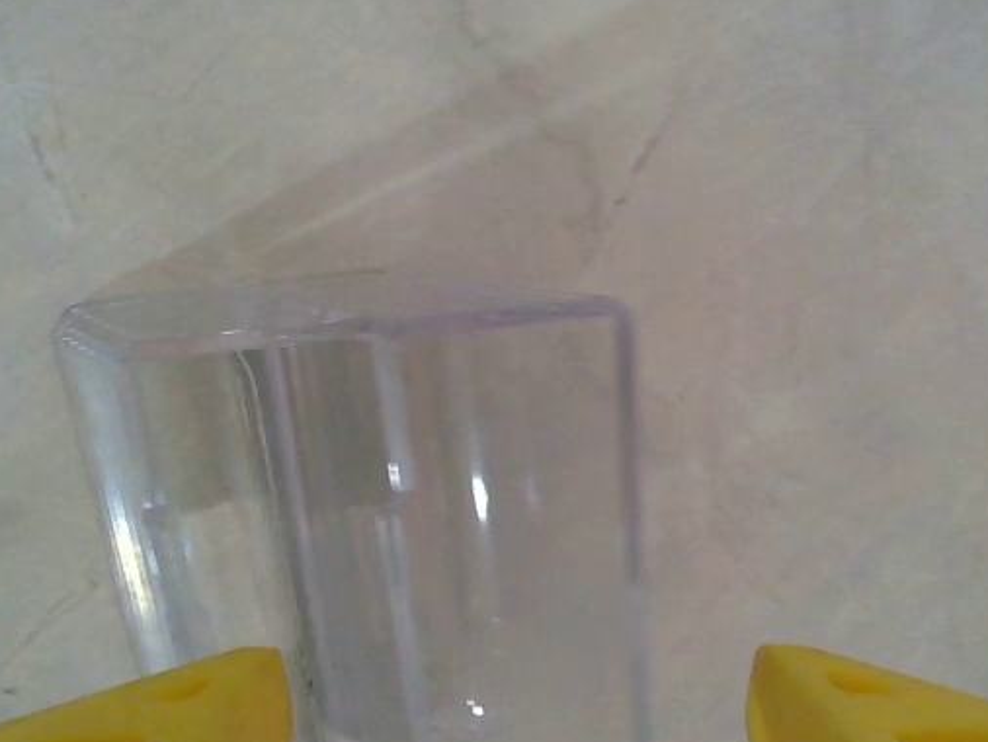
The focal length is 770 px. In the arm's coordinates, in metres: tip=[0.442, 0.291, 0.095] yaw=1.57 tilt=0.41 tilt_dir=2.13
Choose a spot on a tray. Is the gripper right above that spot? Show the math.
Tray: at (457, 514)
Spot straight below the gripper: (389, 483)
Error right in the image ~ 0.015 m
Error up in the image ~ -0.009 m
Image right, in the arm's axes = (cos(yaw), sin(yaw)) = (cos(1.57), sin(1.57)) = (0.001, 1.000)
Image up, in the arm's axes = (-sin(yaw), cos(yaw)) = (-1.000, 0.001)
Move = error right * image right + error up * image up = 0.015 * (0.001, 1.000) + (-0.009) * (-1.000, 0.001) = (0.009, 0.015) m
New position = tip + move = (0.442, 0.291) + (0.009, 0.015) = (0.451, 0.306) m
Distance to move = sqrt(0.009**2 + 0.015**2) = 0.017 m
Lined up (within 0.02 m)? 0.017 < 0.02, so yes
